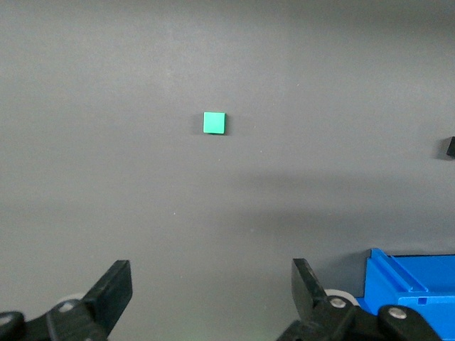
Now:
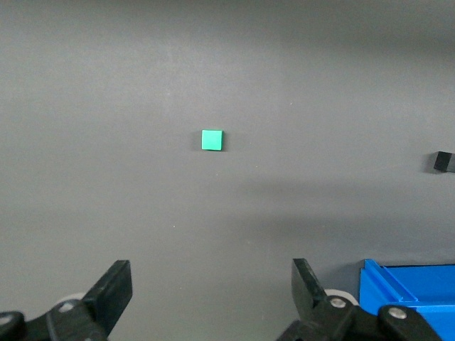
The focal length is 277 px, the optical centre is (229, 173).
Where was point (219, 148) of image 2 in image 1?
[222, 131]
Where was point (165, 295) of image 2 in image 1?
[165, 285]
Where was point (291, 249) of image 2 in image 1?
[294, 238]
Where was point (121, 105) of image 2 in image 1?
[119, 86]
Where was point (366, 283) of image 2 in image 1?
[373, 273]
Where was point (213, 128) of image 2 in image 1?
[216, 110]
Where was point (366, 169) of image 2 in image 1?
[375, 155]
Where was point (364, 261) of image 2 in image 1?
[370, 251]
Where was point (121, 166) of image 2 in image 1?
[118, 150]
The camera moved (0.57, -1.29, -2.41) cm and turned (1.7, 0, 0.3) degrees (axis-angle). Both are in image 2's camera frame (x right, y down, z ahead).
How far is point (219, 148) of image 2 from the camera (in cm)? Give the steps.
Same point in image 1: (222, 131)
Lens distortion: small
Without the rotation = (222, 131) rotated by (-1.7, 0, -0.3) degrees = (222, 139)
Parallax in y = 139 − 148 = -9 px, too small to triangulate
Depth ≈ 50.7 cm
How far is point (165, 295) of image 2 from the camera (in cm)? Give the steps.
Same point in image 1: (165, 285)
Lens distortion: small
Without the rotation = (165, 285) rotated by (-1.7, 0, -0.3) degrees = (165, 295)
Parallax in x = 165 − 165 = 0 px, too small to triangulate
Depth ≈ 60.7 cm
